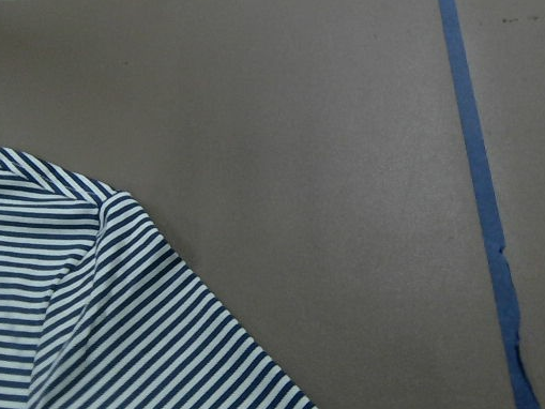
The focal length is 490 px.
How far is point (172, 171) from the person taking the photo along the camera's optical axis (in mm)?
295

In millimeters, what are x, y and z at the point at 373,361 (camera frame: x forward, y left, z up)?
(233, -47, -73)

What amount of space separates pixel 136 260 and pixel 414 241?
14.5 centimetres

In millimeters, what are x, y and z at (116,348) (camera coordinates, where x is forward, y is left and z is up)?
(251, 78, -72)

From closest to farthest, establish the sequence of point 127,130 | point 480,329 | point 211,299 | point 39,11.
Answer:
point 480,329, point 211,299, point 127,130, point 39,11

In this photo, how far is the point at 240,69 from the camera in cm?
31.9

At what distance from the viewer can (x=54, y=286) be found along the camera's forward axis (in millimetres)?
269

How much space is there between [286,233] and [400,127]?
0.297 ft

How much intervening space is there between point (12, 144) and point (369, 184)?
0.759ft

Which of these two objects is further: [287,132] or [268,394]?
[287,132]

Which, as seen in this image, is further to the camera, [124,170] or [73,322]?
[124,170]

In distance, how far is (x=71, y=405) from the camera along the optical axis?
243mm

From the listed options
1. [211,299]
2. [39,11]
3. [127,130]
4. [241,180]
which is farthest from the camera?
[39,11]

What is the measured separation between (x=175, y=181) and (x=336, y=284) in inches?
4.44

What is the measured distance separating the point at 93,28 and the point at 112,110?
8.0 centimetres

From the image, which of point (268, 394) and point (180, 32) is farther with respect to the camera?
point (180, 32)

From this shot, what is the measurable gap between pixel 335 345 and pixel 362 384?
21 mm

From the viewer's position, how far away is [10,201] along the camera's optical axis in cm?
30.2

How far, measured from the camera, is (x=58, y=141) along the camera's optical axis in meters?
0.319

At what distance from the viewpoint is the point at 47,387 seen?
0.245 meters

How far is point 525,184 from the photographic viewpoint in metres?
0.256

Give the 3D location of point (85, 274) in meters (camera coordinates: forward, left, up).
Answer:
(0.272, 0.102, -0.038)

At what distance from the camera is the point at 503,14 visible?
30.3 cm
